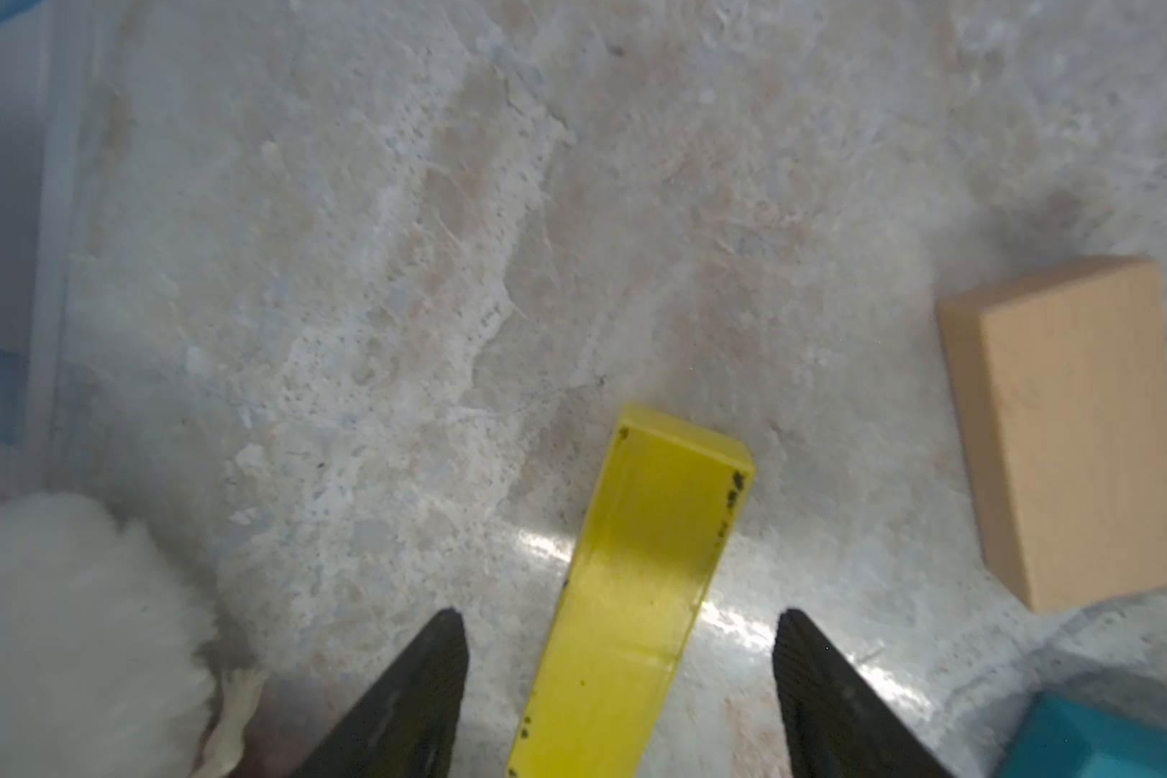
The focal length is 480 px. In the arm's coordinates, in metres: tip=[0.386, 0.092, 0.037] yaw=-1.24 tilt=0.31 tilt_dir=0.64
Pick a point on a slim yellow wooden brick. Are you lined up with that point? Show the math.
Slim yellow wooden brick: at (644, 551)
Spot straight below the gripper: (626, 605)
Gap right in the image ≈ 0.004 m
Gap up in the image ≈ 0.011 m
Image right, in the arm's axes = (cos(yaw), sin(yaw)) = (cos(-1.24), sin(-1.24)) = (0.325, -0.946)
Image up, in the arm's axes = (-sin(yaw), cos(yaw)) = (0.946, 0.325)
Move = gap right × image right + gap up × image up = 0.004 × (0.325, -0.946) + 0.011 × (0.946, 0.325) = (0.012, 0.000) m
New position = tip + move = (0.386, 0.092) + (0.012, 0.000) = (0.398, 0.092) m
Distance to move = √(0.012² + 0.000²) = 0.012 m
Lined up (within 0.02 m)? 0.012 < 0.02, so yes
